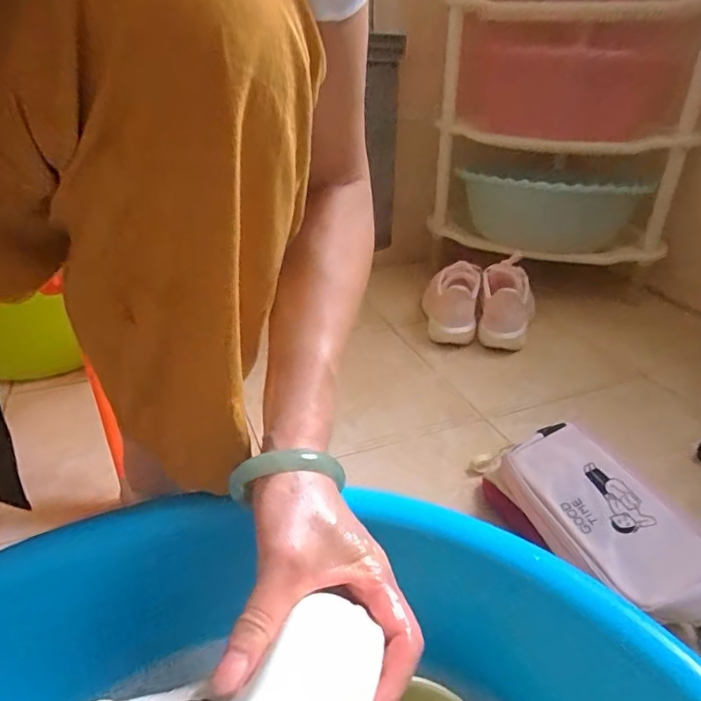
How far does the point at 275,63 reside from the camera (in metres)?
0.218

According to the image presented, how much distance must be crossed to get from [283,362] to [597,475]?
14.05 inches

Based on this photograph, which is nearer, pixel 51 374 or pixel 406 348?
pixel 51 374

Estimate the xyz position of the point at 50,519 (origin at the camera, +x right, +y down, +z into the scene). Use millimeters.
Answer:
(-323, 183, 579)

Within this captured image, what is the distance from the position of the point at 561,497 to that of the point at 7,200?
1.600ft

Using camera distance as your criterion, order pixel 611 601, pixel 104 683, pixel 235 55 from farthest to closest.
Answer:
pixel 104 683, pixel 611 601, pixel 235 55

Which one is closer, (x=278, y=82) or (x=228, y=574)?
(x=278, y=82)

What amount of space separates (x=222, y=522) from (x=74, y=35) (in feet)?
1.002

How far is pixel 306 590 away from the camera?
0.255m

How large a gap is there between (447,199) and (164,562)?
0.907 meters

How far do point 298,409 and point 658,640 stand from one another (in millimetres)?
226

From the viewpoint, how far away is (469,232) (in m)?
1.094

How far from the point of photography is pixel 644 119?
91.1cm

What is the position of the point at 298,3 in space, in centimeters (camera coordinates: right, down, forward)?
(-2.0, -14.0, 22.4)

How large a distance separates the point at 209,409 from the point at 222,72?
0.173 meters

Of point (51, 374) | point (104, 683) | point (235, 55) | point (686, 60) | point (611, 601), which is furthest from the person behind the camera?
point (686, 60)

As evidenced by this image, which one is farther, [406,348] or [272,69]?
[406,348]

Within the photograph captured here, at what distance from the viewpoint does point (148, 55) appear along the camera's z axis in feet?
0.657

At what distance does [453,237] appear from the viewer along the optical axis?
3.642ft

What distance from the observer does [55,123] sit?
0.223 m

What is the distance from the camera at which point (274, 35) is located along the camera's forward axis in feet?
0.700

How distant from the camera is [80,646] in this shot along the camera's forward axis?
349mm

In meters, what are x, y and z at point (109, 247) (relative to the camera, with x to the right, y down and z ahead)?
(-0.114, -0.048, 0.261)
